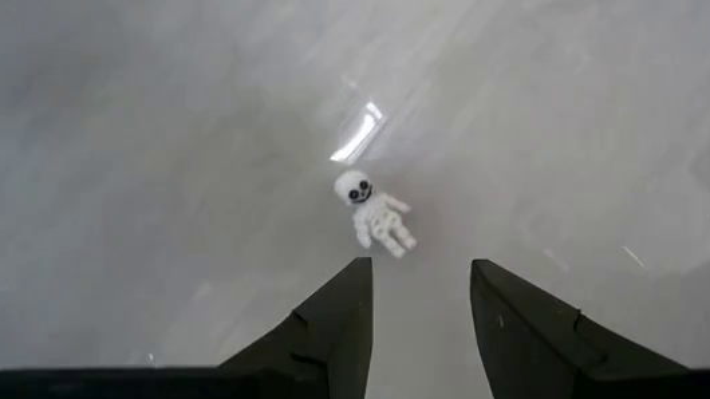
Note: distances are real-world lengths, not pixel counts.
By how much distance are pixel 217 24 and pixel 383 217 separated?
8.2 cm

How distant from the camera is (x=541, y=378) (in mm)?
66

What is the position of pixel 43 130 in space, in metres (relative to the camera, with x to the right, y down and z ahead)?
(-0.090, -0.020, 0.131)

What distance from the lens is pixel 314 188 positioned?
151mm

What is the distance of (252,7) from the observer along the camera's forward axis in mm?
139

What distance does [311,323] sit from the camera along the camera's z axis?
71 mm

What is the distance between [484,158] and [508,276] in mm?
80

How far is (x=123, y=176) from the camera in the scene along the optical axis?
0.138 meters

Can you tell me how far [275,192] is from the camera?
14.8 cm

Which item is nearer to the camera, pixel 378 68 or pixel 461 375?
pixel 378 68

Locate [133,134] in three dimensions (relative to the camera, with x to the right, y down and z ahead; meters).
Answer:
(-0.067, -0.020, 0.136)

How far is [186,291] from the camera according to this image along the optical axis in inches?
5.77

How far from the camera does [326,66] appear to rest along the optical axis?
146 mm

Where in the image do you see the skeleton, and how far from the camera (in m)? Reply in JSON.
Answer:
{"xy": [374, 209], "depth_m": 0.151}

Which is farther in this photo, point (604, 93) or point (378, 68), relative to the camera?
point (604, 93)

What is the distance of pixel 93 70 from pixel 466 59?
12.1 centimetres

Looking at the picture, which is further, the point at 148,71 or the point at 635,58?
the point at 635,58

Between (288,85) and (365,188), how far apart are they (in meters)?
0.043
